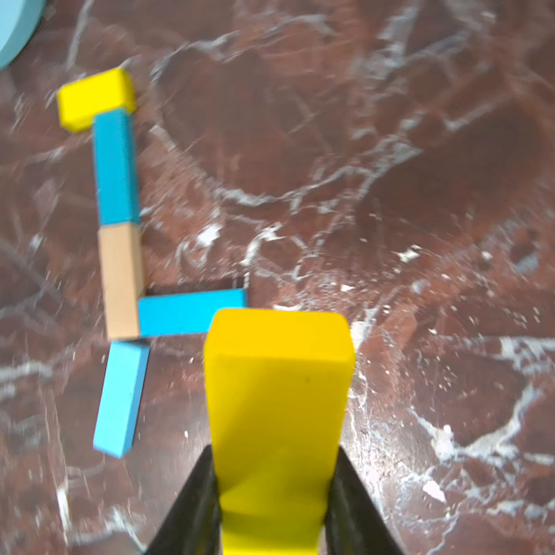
gripper opening for the tan block located at x=118, y=237: 0.035 m
the tan block located at x=118, y=237 depth: 0.262 m
required jaw opening for the teal block located at x=127, y=357: 0.033 m
true length of the teal block located at x=127, y=357: 0.091 m
the long yellow block located at x=278, y=359/the teal block located at x=127, y=357 farther from lens: The teal block
